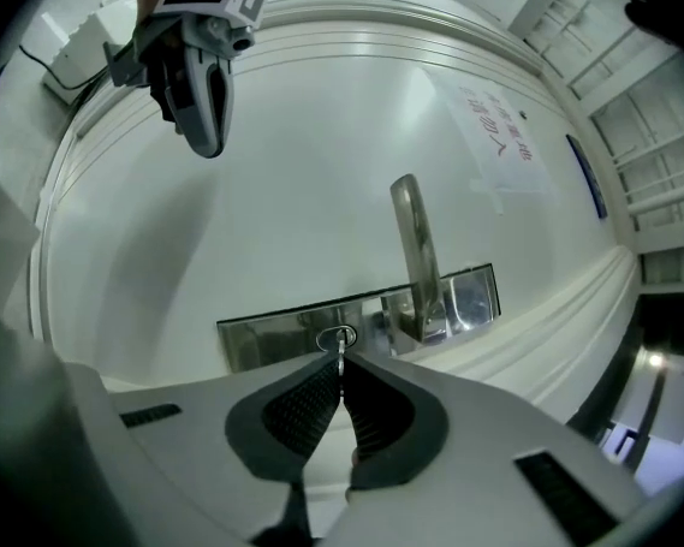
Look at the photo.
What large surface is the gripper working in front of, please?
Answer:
A white door
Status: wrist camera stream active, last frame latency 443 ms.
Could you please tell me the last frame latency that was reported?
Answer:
443 ms
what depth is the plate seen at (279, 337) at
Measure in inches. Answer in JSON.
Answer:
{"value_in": 7.0}
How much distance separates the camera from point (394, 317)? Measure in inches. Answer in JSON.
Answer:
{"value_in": 7.1}
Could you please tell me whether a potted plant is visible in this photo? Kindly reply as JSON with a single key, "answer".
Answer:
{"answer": "no"}
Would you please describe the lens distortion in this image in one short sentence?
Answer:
The view has strong wide-angle, fisheye-like distortion that makes straight edges look curved.
